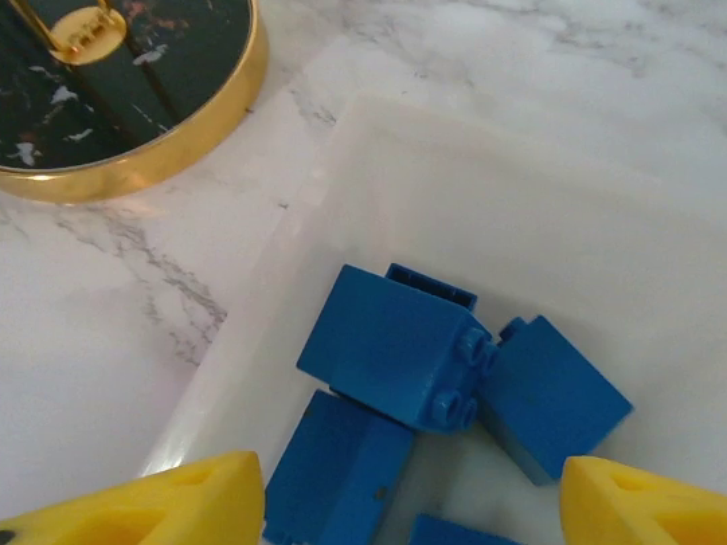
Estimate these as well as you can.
<question>To crop the small blue brick seen at (548, 407) out of this picture while leaving the blue lego seen at (331, 487) in, which edge, left or right, should the crop come from?</question>
<answer>Right.</answer>
<question>If x runs from the photo's left edge rightward, is the small blue brick seen at (548, 407)'s x minus the blue lego seen at (331, 487)'s x positive?</question>
<answer>Yes.</answer>
